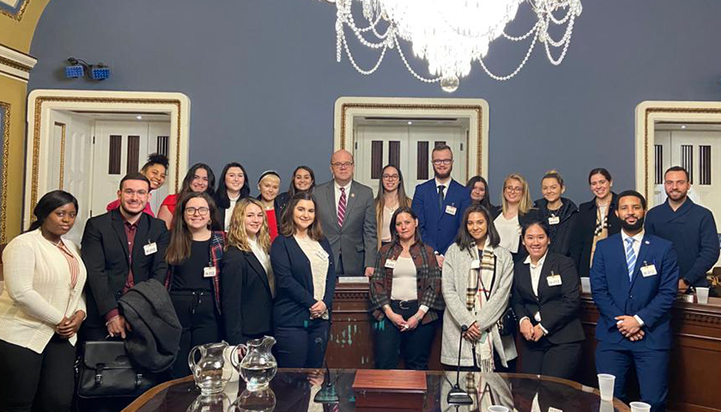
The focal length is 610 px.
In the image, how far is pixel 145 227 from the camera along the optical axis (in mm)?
3350

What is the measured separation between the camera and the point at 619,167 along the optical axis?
5949 mm

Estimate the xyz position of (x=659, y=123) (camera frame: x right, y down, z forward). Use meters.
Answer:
(2.99, -0.83, 6.08)

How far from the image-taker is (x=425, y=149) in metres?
6.47

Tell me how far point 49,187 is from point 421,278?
4.24 m

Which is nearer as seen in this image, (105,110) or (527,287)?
(527,287)

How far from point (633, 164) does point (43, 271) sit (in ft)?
17.1

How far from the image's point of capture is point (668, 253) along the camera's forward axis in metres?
3.38

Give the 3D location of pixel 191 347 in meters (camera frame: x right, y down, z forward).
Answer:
(-0.92, 0.77, 3.33)

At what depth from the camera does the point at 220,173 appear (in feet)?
20.0

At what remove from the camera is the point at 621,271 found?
135 inches

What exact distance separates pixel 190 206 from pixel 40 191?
3.44m

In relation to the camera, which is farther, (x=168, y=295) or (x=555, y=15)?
(x=555, y=15)

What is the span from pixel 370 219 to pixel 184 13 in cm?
315

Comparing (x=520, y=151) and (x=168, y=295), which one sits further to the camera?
(x=520, y=151)

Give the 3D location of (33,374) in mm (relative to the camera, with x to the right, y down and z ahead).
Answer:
(-1585, 816, 2941)

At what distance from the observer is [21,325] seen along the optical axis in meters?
2.96

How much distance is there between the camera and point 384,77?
6.06 m

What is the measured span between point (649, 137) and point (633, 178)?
0.43m

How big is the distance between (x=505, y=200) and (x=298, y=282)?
1.86m

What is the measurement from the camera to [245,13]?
6.08 meters
